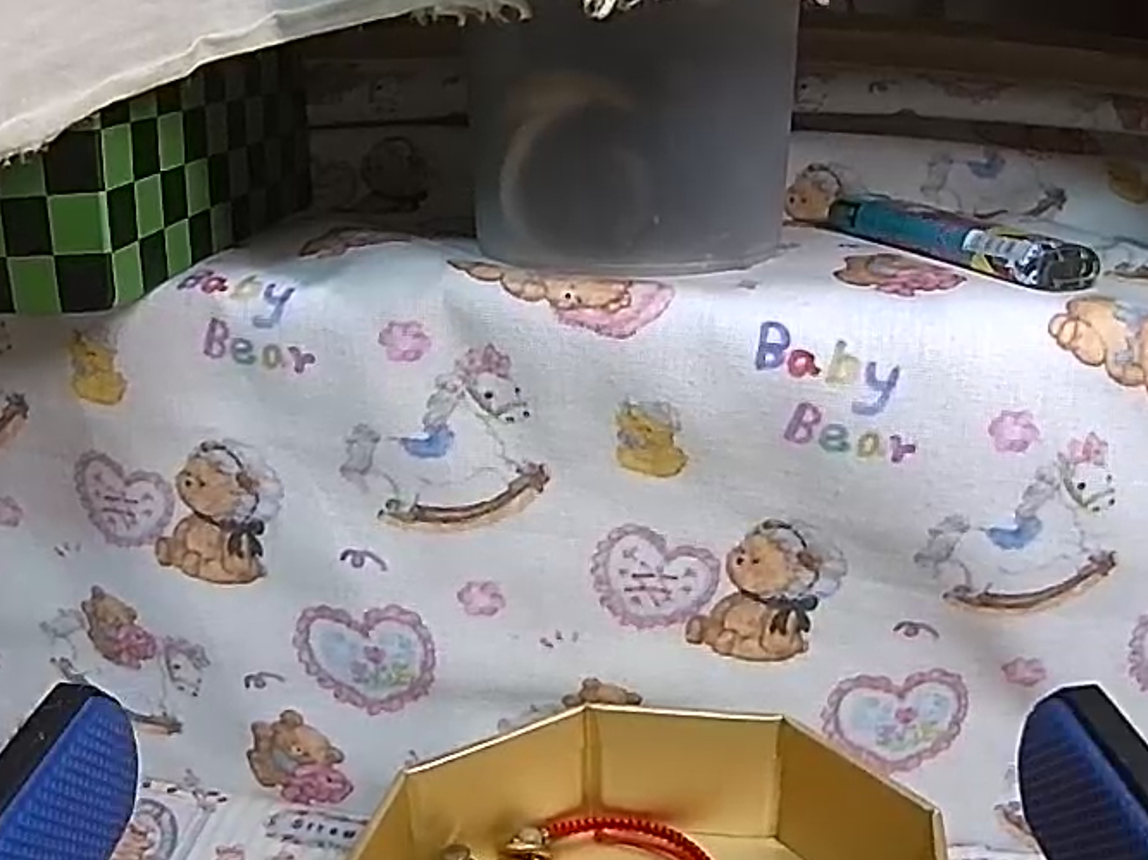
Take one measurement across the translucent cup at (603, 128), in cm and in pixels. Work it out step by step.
Actual size ≈ 7.6 cm
Edge pixels: (469, 134), (789, 121)
Size in pixels = √((789 − 469)² + (134 − 121)²) = 320 px
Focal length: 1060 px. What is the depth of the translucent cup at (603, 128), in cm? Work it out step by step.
Distance from the camera = focal length × actual size / size in pixels = 1060 × 7.6 / 320 = 25.2 cm
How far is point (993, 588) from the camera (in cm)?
22.7
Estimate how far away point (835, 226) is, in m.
0.293
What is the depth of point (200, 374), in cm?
23.8
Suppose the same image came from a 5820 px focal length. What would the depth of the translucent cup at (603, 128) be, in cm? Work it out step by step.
Distance from the camera = focal length × actual size / size in pixels = 5820 × 7.6 / 320 = 138.2 cm
